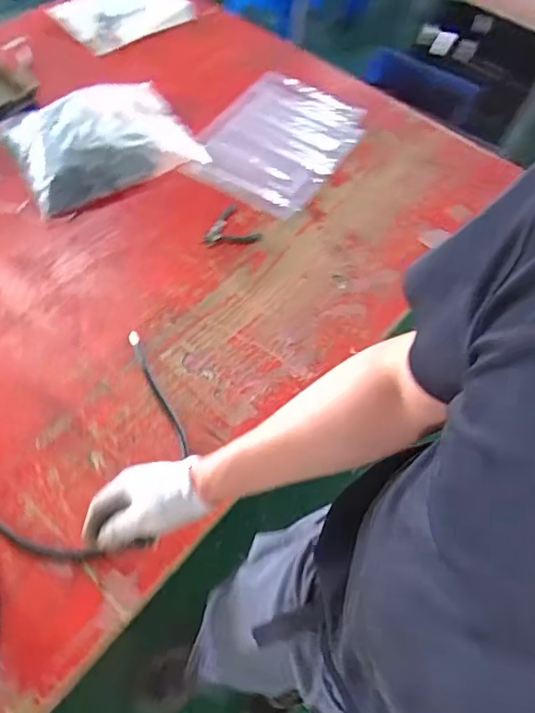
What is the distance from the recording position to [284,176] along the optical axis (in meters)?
1.165

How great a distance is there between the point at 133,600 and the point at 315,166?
951 mm

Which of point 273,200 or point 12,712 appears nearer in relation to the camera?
point 12,712

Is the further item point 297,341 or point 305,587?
point 297,341

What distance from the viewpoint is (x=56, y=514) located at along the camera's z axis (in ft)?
2.417

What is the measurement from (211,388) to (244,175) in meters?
0.518

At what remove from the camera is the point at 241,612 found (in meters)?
0.678

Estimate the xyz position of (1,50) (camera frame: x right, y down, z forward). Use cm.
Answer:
(-62.0, -71.1, 122.7)

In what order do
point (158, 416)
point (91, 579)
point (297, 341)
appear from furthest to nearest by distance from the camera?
point (297, 341)
point (158, 416)
point (91, 579)

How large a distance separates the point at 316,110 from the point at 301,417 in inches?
39.61

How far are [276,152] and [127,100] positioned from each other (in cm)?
34.5

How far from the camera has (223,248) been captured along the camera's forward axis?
103.4 centimetres

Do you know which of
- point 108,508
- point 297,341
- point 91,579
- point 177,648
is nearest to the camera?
point 108,508

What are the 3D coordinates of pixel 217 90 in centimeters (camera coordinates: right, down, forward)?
(-12.1, -62.0, 128.4)

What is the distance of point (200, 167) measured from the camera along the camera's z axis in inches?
44.50

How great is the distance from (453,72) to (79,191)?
1.944m

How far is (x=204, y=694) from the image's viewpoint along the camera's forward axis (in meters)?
1.247

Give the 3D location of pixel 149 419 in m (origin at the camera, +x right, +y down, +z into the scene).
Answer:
(-0.188, 0.100, 0.828)

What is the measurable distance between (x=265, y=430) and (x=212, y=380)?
343mm

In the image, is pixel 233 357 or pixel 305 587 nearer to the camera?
pixel 305 587

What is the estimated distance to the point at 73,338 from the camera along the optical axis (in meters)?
0.890

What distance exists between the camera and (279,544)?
0.663 meters

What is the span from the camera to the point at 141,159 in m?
1.091
